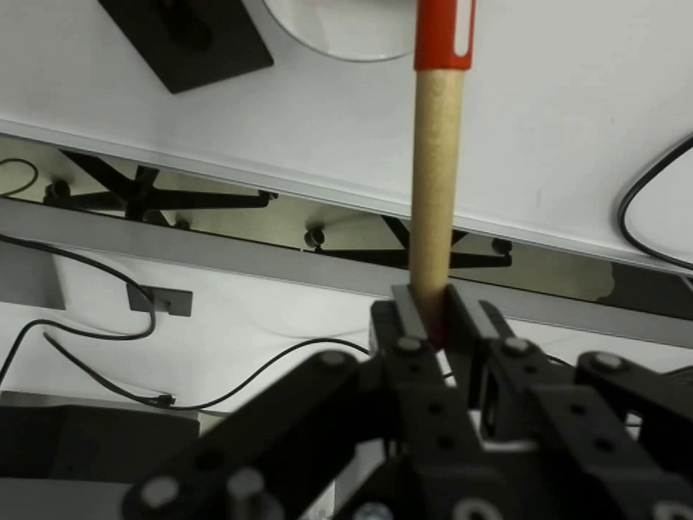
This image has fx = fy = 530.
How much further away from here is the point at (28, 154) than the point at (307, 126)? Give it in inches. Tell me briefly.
by 3.0 inches
